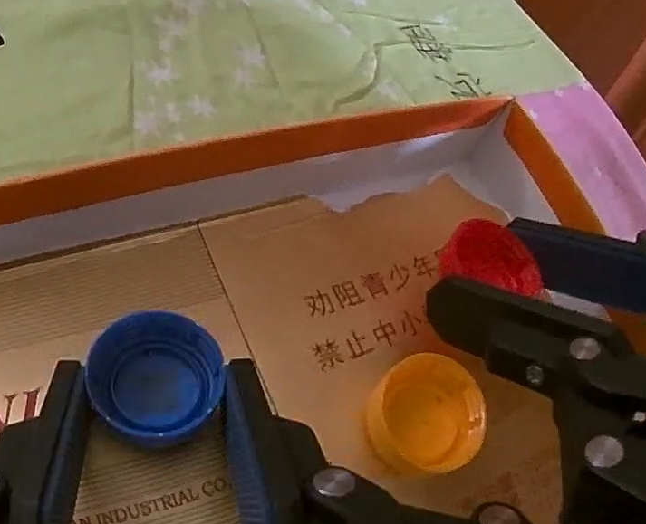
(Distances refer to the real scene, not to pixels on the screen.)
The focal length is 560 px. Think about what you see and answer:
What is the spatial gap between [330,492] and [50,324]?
8.6 cm

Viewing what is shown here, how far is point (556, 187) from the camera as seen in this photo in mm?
174

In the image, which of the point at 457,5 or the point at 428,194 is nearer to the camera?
the point at 428,194

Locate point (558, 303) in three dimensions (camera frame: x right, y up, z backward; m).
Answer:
(0.075, -0.013, -0.163)

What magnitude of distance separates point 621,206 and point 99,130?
22.7cm

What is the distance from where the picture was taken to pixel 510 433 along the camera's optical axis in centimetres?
15.1

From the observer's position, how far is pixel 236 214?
159mm

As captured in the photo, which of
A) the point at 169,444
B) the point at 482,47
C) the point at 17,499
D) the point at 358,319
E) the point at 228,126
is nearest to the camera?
the point at 17,499

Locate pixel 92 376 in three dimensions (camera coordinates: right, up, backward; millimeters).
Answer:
(-47, -25, -108)

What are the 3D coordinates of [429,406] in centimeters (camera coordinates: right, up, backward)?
(2.8, -3.6, -13.6)

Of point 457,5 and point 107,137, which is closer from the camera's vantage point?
point 107,137

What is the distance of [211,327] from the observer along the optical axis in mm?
139

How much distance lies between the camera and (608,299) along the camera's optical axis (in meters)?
0.14

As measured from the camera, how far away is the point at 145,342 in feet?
0.39

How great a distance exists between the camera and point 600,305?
15.8 centimetres

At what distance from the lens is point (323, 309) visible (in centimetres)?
15.2

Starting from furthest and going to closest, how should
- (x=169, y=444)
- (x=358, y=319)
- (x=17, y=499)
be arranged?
1. (x=358, y=319)
2. (x=169, y=444)
3. (x=17, y=499)

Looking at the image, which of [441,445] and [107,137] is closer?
[441,445]

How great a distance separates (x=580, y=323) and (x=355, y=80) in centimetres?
13.9

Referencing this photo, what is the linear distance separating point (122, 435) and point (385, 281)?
3.38 inches

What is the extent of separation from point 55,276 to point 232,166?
0.06m

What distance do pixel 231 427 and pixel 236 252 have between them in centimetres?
5.8

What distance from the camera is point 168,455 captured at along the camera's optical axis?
0.392 feet
